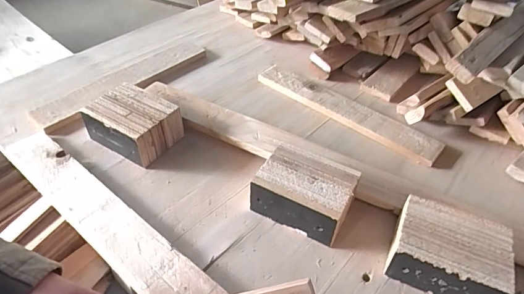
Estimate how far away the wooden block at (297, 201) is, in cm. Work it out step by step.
Endpoints: (258, 169), (347, 211)
True span ≈ 13.1 cm
Apparent span = √((347 - 258)² + (211 - 169)²) = 98 px
Focal length ≈ 380 px
Distance from the camera = focal length × true span / apparent span = 380 × 13.1 / 98 = 50.8 cm
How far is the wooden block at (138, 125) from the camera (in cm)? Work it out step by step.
Endpoints: (91, 101), (172, 146)
True span ≈ 14.5 cm
Apparent span = √((172 - 91)² + (146 - 101)²) = 93 px
Distance from the camera = focal length × true span / apparent span = 380 × 14.5 / 93 = 59.2 cm
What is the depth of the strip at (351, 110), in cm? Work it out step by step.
Endpoints: (264, 70), (438, 156)
True span ≈ 35.1 cm
Apparent span = √((438 - 264)² + (156 - 70)²) = 194 px
Distance from the camera = focal length × true span / apparent span = 380 × 35.1 / 194 = 68.8 cm
